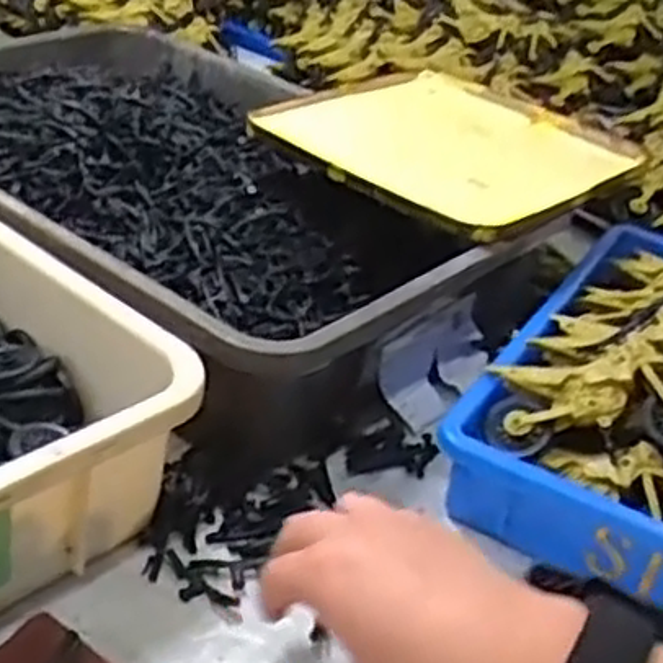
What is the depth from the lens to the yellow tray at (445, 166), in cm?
78.1
